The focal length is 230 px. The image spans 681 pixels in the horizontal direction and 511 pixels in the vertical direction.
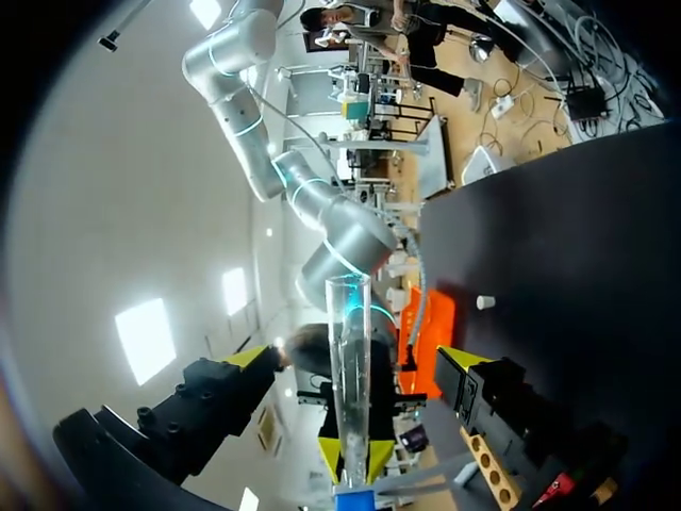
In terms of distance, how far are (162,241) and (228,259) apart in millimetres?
1336

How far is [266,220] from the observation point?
4200 millimetres

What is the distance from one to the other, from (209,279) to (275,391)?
2.864m

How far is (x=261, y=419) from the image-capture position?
10.143 ft

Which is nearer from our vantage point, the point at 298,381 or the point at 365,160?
the point at 365,160

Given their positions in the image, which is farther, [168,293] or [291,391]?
[291,391]

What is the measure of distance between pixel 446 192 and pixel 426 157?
50.5 cm

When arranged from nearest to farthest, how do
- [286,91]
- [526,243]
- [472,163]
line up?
[526,243]
[472,163]
[286,91]

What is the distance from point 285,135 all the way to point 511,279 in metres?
6.273

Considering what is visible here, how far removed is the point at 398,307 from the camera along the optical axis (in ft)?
11.967

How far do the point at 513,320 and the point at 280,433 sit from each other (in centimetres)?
527.0

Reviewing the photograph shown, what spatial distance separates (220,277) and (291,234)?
2.758m

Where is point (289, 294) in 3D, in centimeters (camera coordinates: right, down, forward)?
(-148.9, 67.4, 530.3)

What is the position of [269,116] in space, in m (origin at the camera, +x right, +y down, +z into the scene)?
(-1.755, -3.214, 3.834)

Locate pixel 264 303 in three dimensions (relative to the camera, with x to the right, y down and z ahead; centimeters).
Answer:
(-162.6, 69.9, 396.4)

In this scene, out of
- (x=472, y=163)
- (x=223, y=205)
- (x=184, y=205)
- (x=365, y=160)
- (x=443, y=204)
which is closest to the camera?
(x=443, y=204)

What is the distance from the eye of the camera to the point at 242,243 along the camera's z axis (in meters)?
3.313

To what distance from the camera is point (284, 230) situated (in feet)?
17.089

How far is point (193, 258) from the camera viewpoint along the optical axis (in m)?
2.027

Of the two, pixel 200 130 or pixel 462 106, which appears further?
pixel 200 130

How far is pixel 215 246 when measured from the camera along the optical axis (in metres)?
2.518

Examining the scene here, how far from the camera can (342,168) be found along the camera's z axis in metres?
5.015

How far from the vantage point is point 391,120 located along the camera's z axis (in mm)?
3984
